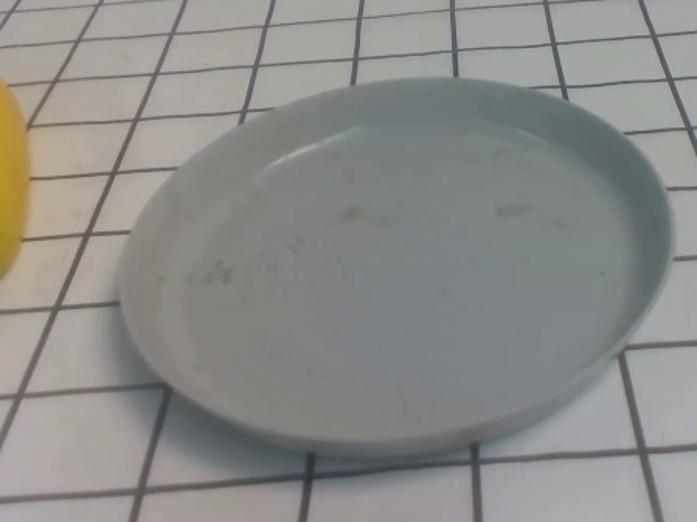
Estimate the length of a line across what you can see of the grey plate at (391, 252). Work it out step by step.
True size ≈ 18.5 cm
Edge pixels: (120, 267), (668, 267)
Size in pixels = 668 − 120 = 548 px
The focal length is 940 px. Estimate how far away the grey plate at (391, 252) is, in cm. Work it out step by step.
Distance = focal length × true size / size in pixels = 940 × 18.5 / 548 = 31.7 cm
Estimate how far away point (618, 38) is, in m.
0.456
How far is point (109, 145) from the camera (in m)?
0.407
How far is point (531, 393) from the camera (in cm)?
28.6
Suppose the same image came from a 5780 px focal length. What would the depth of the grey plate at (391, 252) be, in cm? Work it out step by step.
Distance = focal length × true size / size in pixels = 5780 × 18.5 / 548 = 195.1 cm
